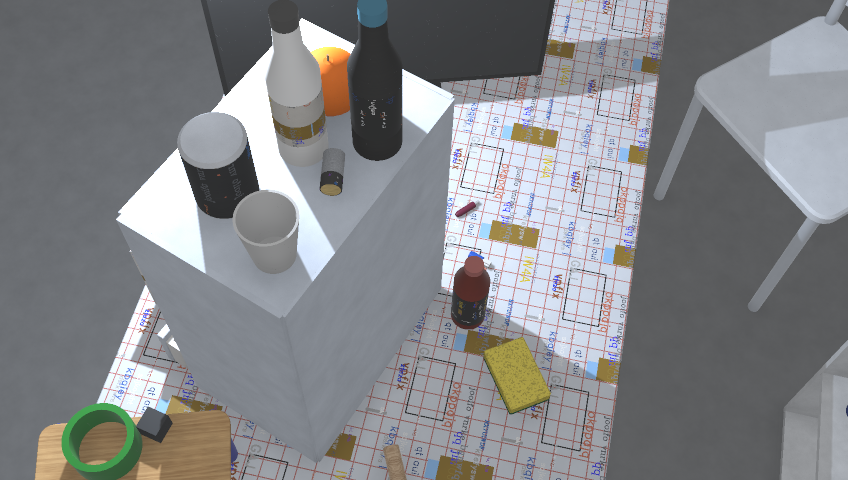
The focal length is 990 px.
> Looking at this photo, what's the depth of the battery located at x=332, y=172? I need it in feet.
3.7 ft
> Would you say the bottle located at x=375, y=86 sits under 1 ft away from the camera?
No
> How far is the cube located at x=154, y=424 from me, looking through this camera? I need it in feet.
4.4 ft
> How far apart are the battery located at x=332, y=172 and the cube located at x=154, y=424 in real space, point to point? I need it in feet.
1.5 ft
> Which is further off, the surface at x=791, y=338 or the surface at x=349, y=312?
The surface at x=791, y=338
